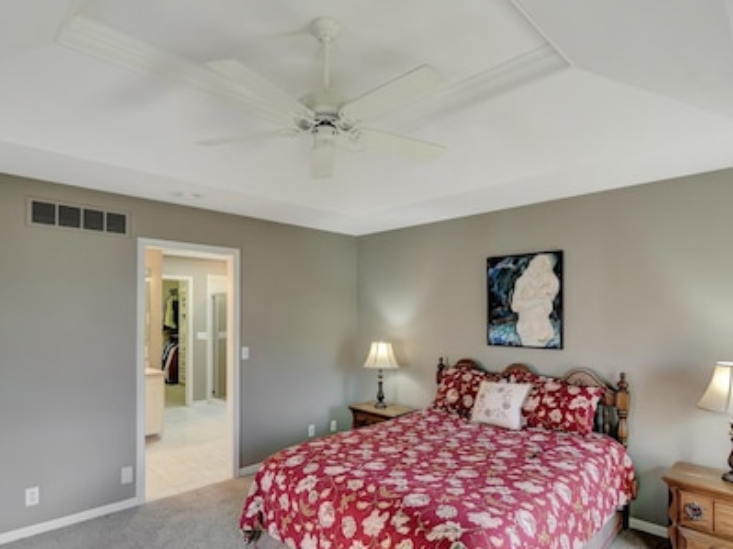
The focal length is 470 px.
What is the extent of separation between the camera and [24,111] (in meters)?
2.48

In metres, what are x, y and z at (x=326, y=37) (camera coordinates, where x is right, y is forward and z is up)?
(-0.17, 2.06, 0.98)

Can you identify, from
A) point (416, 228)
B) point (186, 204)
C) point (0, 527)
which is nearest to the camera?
point (0, 527)

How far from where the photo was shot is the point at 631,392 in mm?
3383

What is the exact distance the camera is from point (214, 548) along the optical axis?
2.93 meters

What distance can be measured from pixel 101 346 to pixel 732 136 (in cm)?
425

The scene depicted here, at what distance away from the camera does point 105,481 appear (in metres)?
3.47

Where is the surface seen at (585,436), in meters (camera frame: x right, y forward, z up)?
(1.50, 3.19, -1.12)

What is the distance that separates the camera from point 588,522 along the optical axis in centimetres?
242

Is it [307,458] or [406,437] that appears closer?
[307,458]

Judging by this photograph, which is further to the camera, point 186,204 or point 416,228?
point 416,228

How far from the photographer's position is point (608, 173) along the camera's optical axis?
3.26 metres

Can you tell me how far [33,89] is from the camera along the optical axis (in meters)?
2.35

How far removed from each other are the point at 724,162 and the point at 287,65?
270 centimetres

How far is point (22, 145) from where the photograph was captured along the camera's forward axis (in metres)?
2.72

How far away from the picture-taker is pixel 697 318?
3.15 metres

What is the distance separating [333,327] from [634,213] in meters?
3.02

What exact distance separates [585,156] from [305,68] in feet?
5.81

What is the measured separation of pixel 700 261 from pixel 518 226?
1.34 m

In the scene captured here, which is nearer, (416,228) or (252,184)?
(252,184)

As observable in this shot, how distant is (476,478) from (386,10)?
86.6 inches

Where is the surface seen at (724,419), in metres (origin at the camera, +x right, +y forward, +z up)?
(2.29, 3.00, -0.94)

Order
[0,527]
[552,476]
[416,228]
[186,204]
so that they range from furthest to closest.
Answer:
[416,228], [186,204], [0,527], [552,476]
